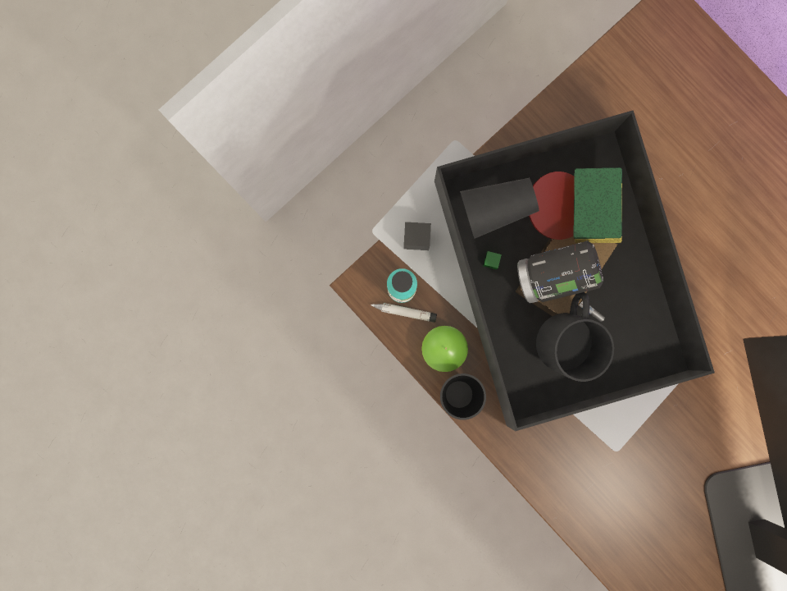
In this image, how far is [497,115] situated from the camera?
93.30 inches

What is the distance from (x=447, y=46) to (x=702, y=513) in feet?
3.96

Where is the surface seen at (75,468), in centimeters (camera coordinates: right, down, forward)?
(-73.4, 39.8, 232.2)

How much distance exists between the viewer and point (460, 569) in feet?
7.55

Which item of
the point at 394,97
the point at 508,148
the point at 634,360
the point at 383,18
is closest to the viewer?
the point at 508,148

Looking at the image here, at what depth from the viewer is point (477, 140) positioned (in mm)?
2366

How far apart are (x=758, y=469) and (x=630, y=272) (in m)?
0.36

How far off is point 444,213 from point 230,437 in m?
0.99

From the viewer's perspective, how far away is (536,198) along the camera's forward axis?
1495mm

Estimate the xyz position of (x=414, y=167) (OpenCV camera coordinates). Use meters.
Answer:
(0.049, -0.301, 2.363)

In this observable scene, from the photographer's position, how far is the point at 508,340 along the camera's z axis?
1.57 meters

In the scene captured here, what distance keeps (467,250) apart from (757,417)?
0.52 metres

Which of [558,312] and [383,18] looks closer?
[558,312]

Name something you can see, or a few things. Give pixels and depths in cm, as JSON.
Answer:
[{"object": "cup", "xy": [462, 396], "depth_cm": 156.9}]

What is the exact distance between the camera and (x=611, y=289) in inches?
62.14

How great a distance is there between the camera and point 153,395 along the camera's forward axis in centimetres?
233.2

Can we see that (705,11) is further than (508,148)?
Yes

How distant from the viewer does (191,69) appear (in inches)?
93.74
